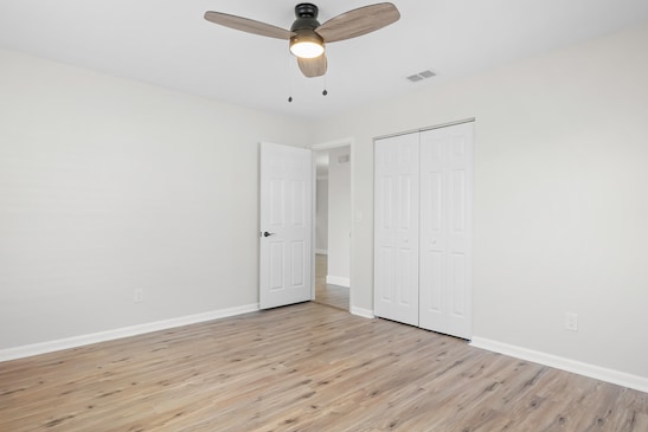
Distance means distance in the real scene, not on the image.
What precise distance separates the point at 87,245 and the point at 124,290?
58 centimetres

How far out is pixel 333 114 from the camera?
493 centimetres

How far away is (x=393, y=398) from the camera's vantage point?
2.45m

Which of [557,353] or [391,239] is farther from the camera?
[391,239]

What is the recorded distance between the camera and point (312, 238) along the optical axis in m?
5.26

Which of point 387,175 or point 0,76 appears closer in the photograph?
point 0,76

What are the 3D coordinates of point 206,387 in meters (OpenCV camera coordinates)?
(-0.84, 1.24, 2.65)

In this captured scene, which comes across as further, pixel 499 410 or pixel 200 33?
pixel 200 33

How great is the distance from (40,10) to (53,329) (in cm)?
265

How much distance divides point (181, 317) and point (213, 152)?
197 cm

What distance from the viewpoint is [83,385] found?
107 inches

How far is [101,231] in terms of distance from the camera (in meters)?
3.68

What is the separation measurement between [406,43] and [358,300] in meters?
3.02

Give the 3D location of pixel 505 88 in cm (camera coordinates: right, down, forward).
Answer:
(168, -118, 324)

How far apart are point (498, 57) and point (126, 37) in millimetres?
3079

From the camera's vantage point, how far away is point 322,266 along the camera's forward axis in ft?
28.4

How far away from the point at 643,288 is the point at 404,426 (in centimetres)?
202

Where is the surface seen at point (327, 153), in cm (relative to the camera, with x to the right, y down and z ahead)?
(9, -136, 782)

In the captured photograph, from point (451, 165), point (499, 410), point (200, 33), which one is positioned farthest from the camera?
point (451, 165)

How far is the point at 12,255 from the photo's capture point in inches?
128

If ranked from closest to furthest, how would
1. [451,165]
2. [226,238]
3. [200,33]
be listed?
[200,33] < [451,165] < [226,238]

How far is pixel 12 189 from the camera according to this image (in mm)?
3256

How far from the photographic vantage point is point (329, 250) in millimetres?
6983
